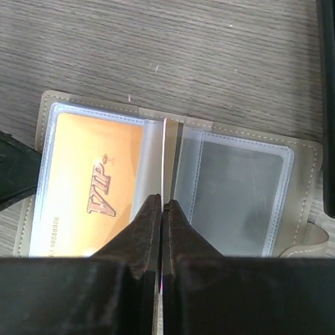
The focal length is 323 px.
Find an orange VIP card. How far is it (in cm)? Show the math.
Pixel: (97, 186)
Edge pixels: (47, 183), (133, 196)
Size in the image = √((133 − 47)² + (196 − 183)²) = 87 px
Physical size ≈ 4.9 cm
Depth = focal length × physical size / size in the image = 323 × 4.9 / 87 = 18.2 cm
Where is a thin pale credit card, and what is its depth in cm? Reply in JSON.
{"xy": [164, 147], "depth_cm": 16.9}
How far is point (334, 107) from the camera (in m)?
0.13
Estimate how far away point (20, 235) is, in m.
0.21
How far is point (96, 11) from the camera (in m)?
0.18
